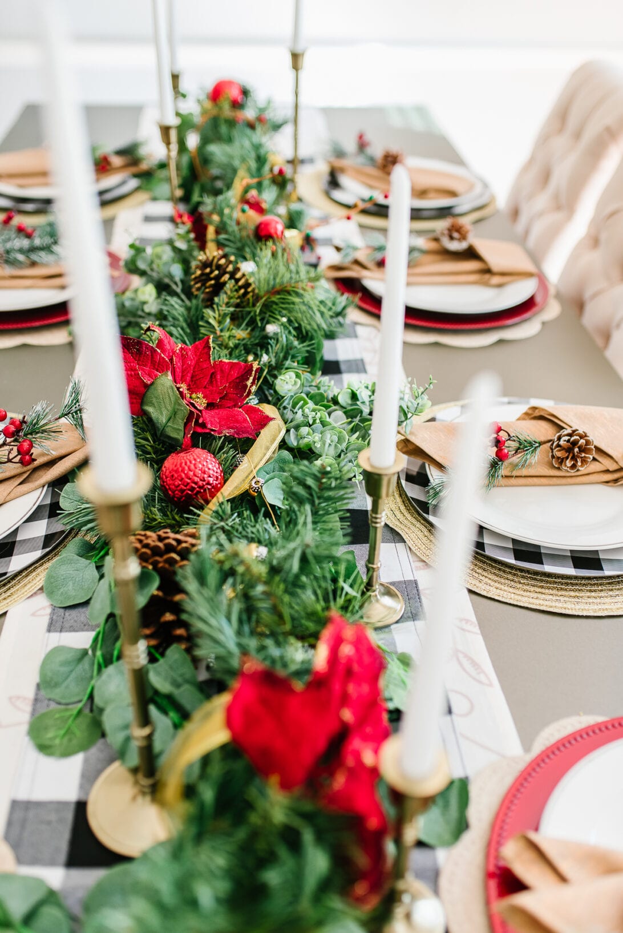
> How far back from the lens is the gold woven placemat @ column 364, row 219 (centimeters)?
around 190.2 cm
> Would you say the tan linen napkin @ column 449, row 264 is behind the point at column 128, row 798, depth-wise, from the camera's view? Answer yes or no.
yes
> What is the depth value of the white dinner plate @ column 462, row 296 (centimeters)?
around 166.0 cm
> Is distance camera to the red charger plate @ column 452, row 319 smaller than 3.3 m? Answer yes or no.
yes
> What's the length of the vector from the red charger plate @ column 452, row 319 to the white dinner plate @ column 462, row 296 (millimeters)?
around 77 mm
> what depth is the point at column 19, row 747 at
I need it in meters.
around 1.052 m
